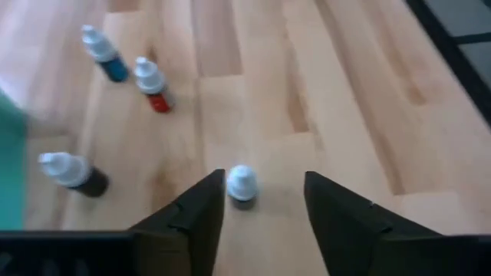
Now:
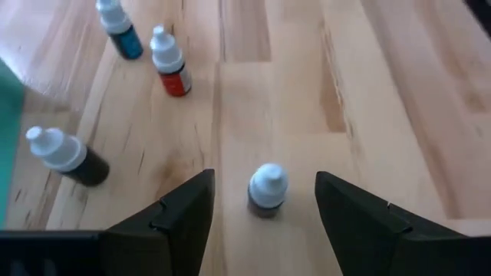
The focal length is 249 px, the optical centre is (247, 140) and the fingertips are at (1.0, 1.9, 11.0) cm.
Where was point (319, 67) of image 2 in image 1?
[284, 75]
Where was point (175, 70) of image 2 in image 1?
[158, 91]
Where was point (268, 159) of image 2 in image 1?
[246, 160]
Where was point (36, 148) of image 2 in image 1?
[51, 170]
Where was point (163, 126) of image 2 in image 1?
[153, 139]
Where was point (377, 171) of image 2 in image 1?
[337, 163]
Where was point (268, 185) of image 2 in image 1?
[241, 181]
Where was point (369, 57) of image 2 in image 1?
[327, 62]
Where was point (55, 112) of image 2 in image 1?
[55, 135]
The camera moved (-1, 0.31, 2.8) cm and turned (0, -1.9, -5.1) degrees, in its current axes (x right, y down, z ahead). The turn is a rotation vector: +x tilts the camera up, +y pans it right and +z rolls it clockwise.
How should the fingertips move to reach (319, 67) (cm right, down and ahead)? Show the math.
Match in image 1: (284, 75)
Lens distortion: small
Corrected for the turn = (284, 75) rotated by (0, 1.9, 5.1) degrees = (298, 79)
Parallax in x = 298 − 319 = -21 px
Pixels from centre = 298 − 247 = 51 px
Depth = (focal length × move right − pixels from centre × move ahead) ÷ parallax = (249 × (-1) − 51 × 2.8) ÷ (-21) = (-249 − 142.8) ÷ (-21) = -391.8 ÷ (-21) = 18.7 cm
Right of the camera = (x − centre x) × depth ÷ focal length = (319 − 247) × 18.7 ÷ 249 = 5.4 cm
Down from the camera = (y − centre y) × depth ÷ focal length = (67 − 140) × 18.7 ÷ 249 = -5.5 cm
Offset = (right, down, depth) − fingertips = (5.4, -5.5, 18.7) − (1.0, 1.9, 11.0) = (4.4, -7.4, 7.7) cm
If I closed now, would that point be between the fingertips? no
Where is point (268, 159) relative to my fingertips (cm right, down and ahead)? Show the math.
Match in image 1: (246, 160)
Lens distortion: small
Corrected for the turn = (246, 160) rotated by (0, 1.9, 5.1) degrees = (252, 160)
Parallax in x = 252 − 268 = -16 px
Pixels from centre = 252 − 247 = 5 px
Depth = (focal length × move right − pixels from centre × move ahead) ÷ parallax = (249 × (-1) − 5 × 2.8) ÷ (-16) = (-249 − 14) ÷ (-16) = -263 ÷ (-16) = 16.4 cm
Right of the camera = (x − centre x) × depth ÷ focal length = (268 − 247) × 16.4 ÷ 249 = 1.4 cm
Down from the camera = (y − centre y) × depth ÷ focal length = (159 − 140) × 16.4 ÷ 249 = 1.3 cm
Offset = (right, down, depth) − fingertips = (1.4, 1.3, 16.4) − (1.0, 1.9, 11.0) = (0.4, -0.6, 5.4) cm
If I closed now, would that point be between the fingertips? no
